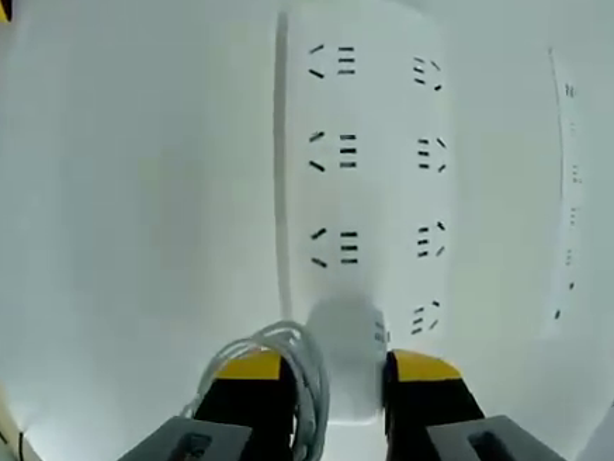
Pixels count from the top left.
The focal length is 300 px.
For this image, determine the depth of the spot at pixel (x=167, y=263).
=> 15.5cm.
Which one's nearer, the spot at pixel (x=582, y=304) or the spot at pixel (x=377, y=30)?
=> The spot at pixel (x=377, y=30).
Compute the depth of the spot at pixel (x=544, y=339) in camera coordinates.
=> 21.9cm.
